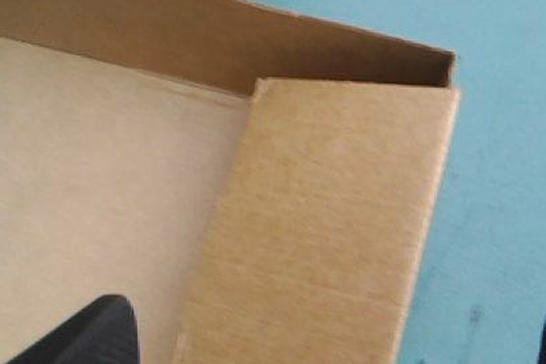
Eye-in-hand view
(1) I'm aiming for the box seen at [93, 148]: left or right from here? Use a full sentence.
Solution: Relative to the end effector, the box falls on the left.
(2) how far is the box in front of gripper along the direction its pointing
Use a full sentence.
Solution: In the pointing direction, the distance still to close between the jaws and the box is 9 in.
